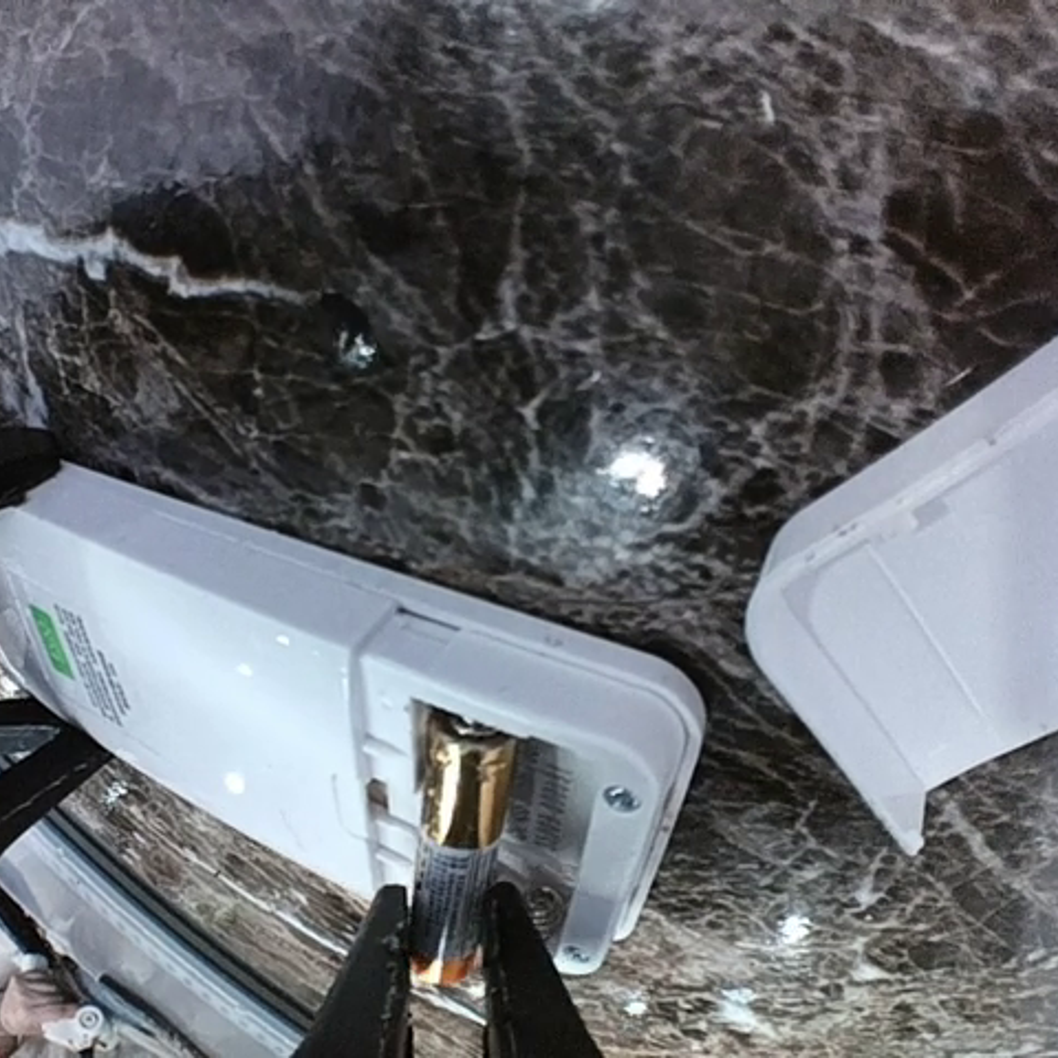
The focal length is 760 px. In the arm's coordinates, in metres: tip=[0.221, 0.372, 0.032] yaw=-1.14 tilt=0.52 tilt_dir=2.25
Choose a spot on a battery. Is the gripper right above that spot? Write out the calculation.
Battery: at (468, 761)
Going straight down, the gripper lands at: (446, 914)
Gap right in the image ≈ 0.001 m
Gap up in the image ≈ 0.030 m
Image right, in the arm's axes = (cos(yaw), sin(yaw)) = (cos(-1.14), sin(-1.14)) = (0.418, -0.909)
Image up, in the arm's axes = (-sin(yaw), cos(yaw)) = (0.909, 0.418)
Move = gap right · image right + gap up · image up = 0.001 · (0.418, -0.909) + 0.030 · (0.909, 0.418) = (0.028, 0.012) m
New position = tip + move = (0.221, 0.372) + (0.028, 0.012) = (0.249, 0.384) m
Distance to move = √(0.028² + 0.012²) = 0.030 m
Lined up (within 0.02 m)? 0.030 ≥ 0.02, so no
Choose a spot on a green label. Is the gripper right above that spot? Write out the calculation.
Green label: at (47, 627)
Going straight down, the gripper lands at: (446, 914)
Gap right in the image ≈ -0.076 m
Gap up in the image ≈ 0.021 m
Image right, in the arm's axes = (cos(yaw), sin(yaw)) = (cos(-1.14), sin(-1.14)) = (0.418, -0.909)
Image up, in the arm's axes = (-sin(yaw), cos(yaw)) = (0.909, 0.418)
Move = gap right · image right + gap up · image up = -0.076 · (0.418, -0.909) + 0.021 · (0.909, 0.418) = (-0.013, 0.078) m
New position = tip + move = (0.221, 0.372) + (-0.013, 0.078) = (0.208, 0.450) m
Distance to move = √((-0.013)² + 0.078²) = 0.079 m
Lined up (within 0.02 m)? 0.079 ≥ 0.02, so no
